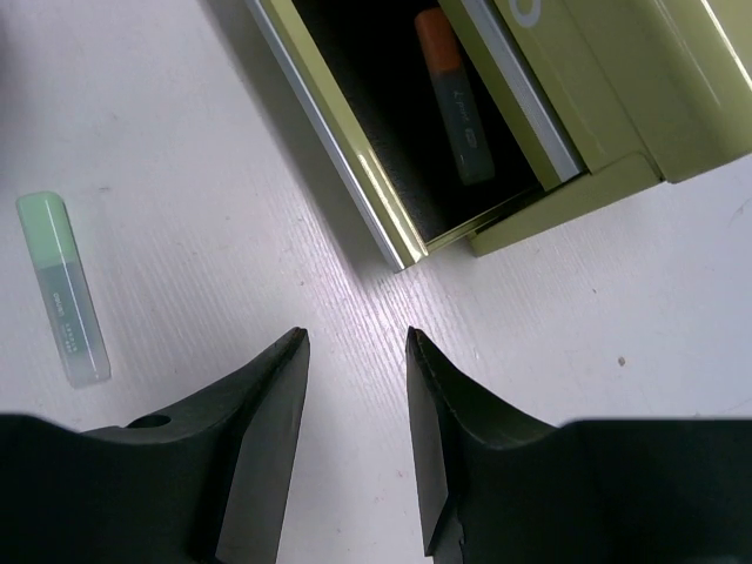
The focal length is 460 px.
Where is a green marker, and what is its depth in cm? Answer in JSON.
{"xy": [65, 288], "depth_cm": 26.9}
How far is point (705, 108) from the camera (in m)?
0.129
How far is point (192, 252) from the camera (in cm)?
29.6
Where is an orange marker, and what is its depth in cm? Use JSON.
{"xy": [452, 92], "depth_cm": 29.0}
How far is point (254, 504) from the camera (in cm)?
8.5
